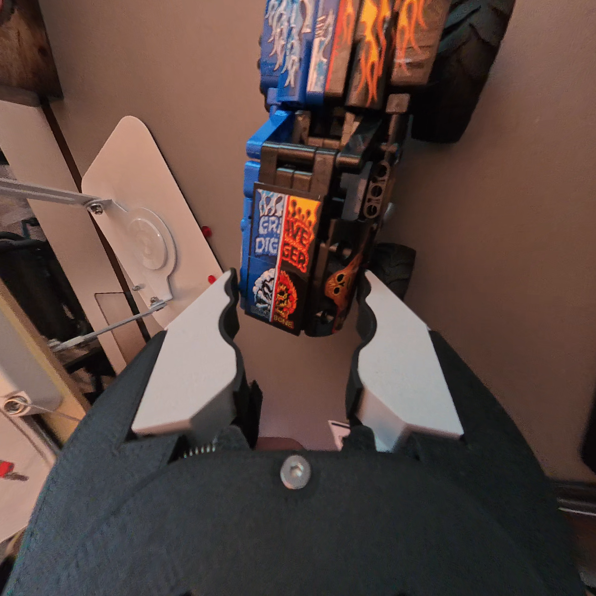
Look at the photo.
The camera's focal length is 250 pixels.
In this image, which is closer: the spot at pixel (x=372, y=62) or the spot at pixel (x=484, y=272)? Answer in JSON.
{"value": "spot at pixel (x=372, y=62)"}
Estimate the distance between the camera and the spot at pixel (x=6, y=311). (Unit: metres) Answer in JSON.
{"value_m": 0.167}
How far into the scene is the spot at pixel (x=396, y=43), counting from the camera in metres? Answer in JSON.
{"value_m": 0.089}
Tell me how far into the scene the spot at pixel (x=378, y=291) sits, measured from the camera. (Unit: metres) Answer in JSON.
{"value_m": 0.110}
The spot at pixel (x=313, y=106) is how far from the camera in metres? Answer in JSON.
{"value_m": 0.104}
